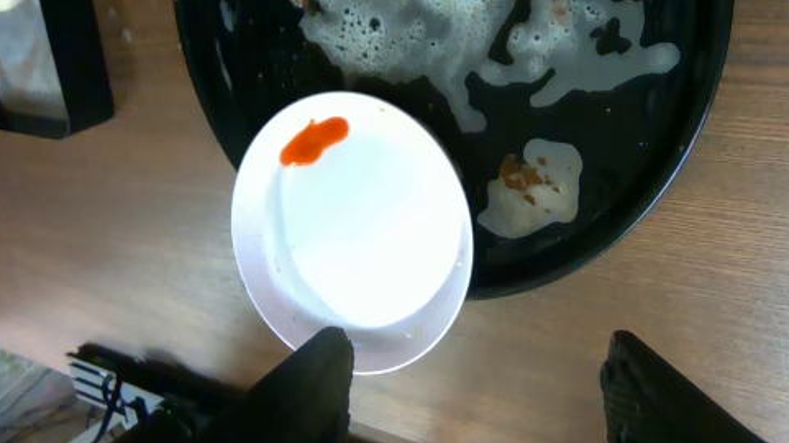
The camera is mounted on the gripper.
Measured at the fingertips, my distance to the black tray near (x=633, y=143) is 8.5 inches.
Compared with the fingertips, the white plate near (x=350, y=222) sits off to the side by 3.5 inches left.
The gripper's remaining advance to be level with the white plate is 9.7 inches.
